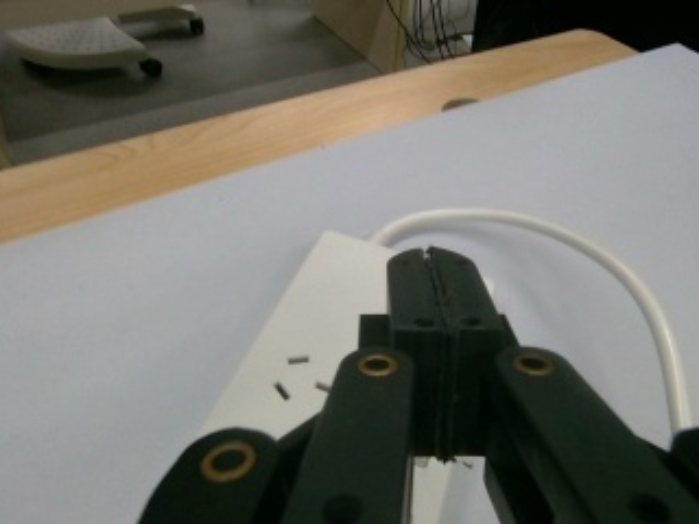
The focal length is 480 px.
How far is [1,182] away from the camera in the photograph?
12.30 inches

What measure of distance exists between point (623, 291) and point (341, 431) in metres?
0.23

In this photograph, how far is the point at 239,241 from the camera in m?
0.26

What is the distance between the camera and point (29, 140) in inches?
52.99

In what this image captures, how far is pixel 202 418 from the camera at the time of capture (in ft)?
0.63

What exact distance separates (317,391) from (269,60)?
1719 mm

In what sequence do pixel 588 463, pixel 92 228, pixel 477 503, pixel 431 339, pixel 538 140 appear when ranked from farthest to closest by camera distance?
pixel 538 140, pixel 92 228, pixel 477 503, pixel 431 339, pixel 588 463

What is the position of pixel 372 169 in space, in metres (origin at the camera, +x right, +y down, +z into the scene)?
(0.015, -0.059, 0.299)

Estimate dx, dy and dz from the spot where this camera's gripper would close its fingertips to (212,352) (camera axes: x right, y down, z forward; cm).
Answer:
(-7.6, 3.2, 9.9)

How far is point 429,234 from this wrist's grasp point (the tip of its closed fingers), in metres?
0.15

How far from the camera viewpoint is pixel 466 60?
0.44m

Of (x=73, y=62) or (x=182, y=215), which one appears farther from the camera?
(x=73, y=62)

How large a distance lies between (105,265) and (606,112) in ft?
1.17

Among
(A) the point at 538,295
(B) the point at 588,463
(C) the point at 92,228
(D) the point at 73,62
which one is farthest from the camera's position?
(D) the point at 73,62

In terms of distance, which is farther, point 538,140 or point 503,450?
point 538,140

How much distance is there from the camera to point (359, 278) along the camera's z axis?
209mm

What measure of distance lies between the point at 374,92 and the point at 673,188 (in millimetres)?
236

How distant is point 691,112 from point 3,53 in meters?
2.01

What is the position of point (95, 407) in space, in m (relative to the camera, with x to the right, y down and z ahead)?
(-0.101, 0.058, 0.195)

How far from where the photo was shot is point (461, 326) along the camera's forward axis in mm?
77

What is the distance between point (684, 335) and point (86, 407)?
0.27m

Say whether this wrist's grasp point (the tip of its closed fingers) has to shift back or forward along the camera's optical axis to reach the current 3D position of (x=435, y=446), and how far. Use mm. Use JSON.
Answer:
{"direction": "back", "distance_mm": 33}

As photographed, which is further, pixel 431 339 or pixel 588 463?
pixel 431 339

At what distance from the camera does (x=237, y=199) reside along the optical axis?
0.908 feet

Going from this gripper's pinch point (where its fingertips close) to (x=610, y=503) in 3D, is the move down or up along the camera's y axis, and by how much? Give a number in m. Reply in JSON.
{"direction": "down", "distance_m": 0.017}

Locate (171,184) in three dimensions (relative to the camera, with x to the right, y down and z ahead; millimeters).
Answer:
(-115, -50, 315)

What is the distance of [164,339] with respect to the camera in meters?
0.22
